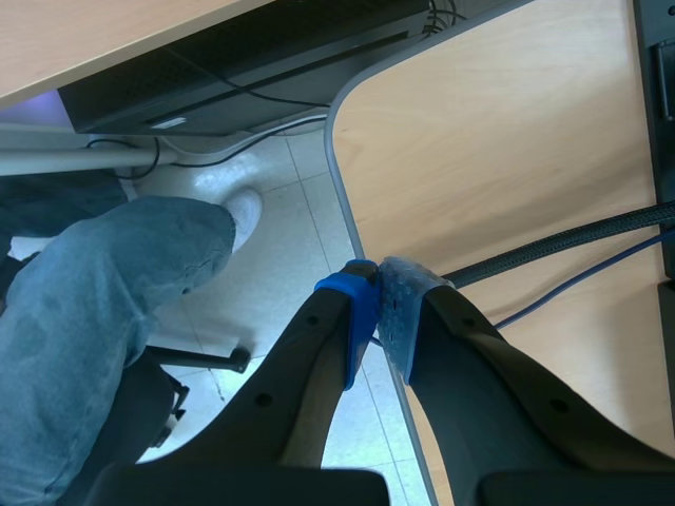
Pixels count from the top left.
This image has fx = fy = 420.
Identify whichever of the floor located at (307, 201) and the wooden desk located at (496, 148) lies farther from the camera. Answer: the floor
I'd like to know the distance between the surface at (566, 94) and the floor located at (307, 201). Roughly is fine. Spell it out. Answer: eighty-five centimetres
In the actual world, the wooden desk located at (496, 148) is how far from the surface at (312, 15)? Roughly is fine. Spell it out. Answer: twenty-eight centimetres
